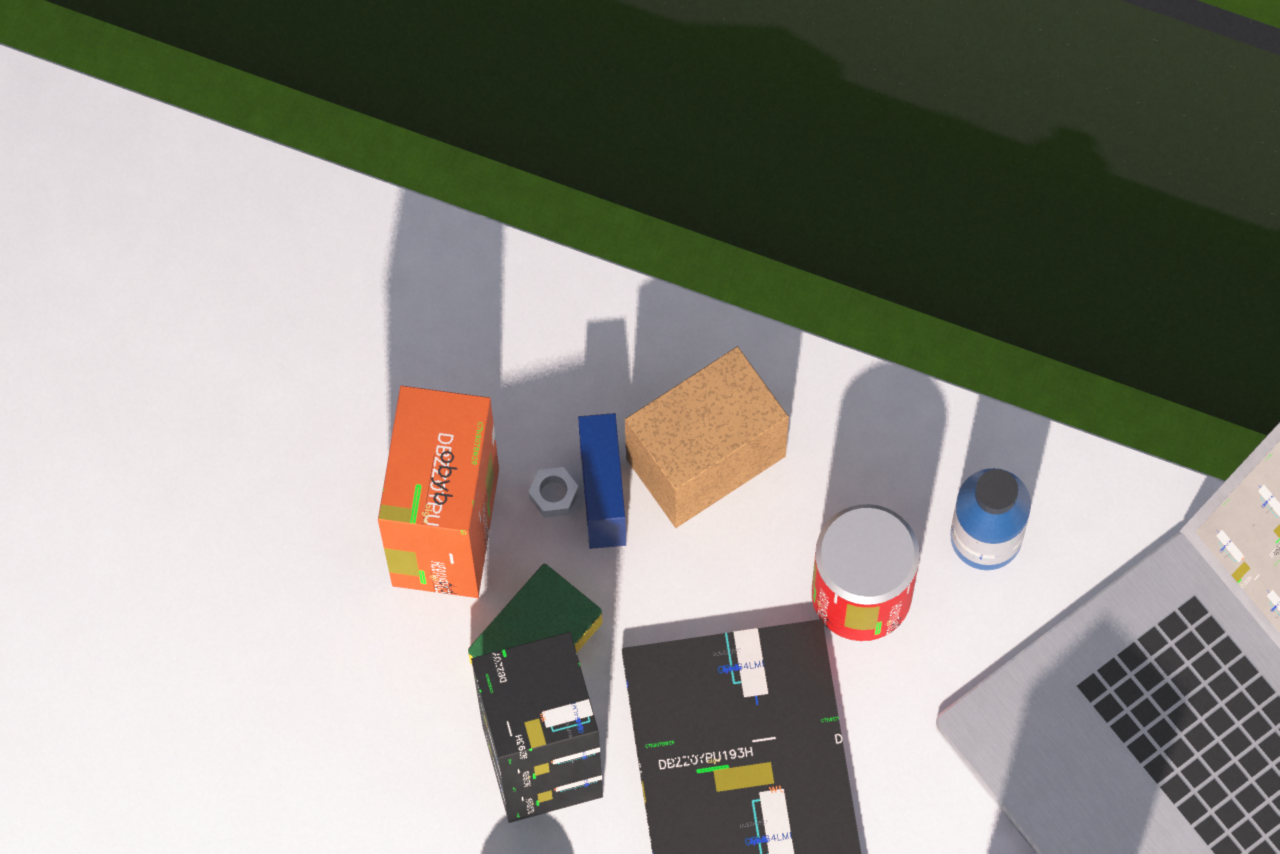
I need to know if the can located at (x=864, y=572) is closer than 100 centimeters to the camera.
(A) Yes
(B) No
(B)
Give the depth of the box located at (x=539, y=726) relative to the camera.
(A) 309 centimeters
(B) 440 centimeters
(A)
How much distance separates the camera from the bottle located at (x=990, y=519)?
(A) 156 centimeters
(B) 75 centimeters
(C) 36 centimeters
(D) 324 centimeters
(D)
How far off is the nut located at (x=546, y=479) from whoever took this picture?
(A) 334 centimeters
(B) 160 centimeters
(A)
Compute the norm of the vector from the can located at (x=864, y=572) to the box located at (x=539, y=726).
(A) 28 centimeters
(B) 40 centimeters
(A)
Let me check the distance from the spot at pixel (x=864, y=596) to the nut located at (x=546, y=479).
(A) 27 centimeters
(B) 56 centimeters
(A)
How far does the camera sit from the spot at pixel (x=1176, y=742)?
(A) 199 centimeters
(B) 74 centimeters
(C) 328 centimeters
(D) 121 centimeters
(C)
